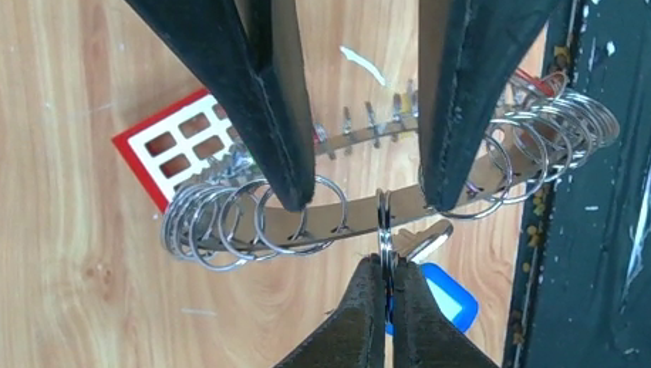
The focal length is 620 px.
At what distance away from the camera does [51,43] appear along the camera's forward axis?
0.37 meters

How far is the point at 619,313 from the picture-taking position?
41.5 cm

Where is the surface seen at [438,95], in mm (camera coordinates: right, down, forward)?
(17, -13, 89)

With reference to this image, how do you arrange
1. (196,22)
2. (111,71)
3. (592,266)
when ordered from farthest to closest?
(592,266) > (111,71) > (196,22)

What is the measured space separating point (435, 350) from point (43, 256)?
376 millimetres

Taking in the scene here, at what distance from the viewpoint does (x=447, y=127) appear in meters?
0.09

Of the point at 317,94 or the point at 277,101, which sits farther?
the point at 317,94

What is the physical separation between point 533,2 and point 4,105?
377mm

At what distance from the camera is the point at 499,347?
1.400 feet

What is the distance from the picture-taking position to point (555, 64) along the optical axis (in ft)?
1.23

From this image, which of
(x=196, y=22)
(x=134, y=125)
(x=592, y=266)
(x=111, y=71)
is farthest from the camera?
(x=592, y=266)

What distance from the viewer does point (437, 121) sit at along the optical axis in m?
0.09

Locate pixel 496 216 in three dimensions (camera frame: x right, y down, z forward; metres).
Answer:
(0.115, 0.022, 0.400)

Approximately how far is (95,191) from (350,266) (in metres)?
0.17

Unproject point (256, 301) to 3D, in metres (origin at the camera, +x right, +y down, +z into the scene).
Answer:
(-0.045, 0.079, 0.418)

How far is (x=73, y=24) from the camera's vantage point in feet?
1.21

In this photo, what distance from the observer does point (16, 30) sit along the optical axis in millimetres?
371

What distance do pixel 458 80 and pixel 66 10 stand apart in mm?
337

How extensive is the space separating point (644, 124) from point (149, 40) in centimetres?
31.1

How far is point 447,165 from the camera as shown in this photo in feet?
0.34

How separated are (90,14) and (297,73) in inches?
11.70

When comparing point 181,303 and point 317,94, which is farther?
point 181,303
